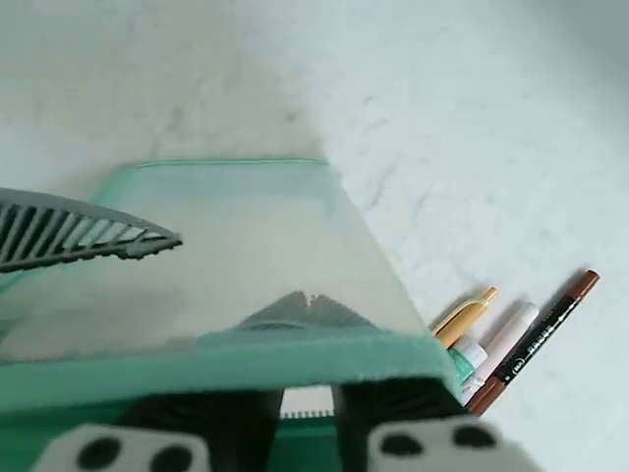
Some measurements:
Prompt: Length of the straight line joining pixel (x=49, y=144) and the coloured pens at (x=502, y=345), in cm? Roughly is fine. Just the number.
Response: 28

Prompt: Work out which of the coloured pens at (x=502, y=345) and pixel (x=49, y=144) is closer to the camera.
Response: pixel (x=49, y=144)

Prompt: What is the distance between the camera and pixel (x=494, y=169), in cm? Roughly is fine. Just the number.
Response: 25

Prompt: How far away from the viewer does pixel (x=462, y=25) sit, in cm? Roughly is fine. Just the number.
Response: 23

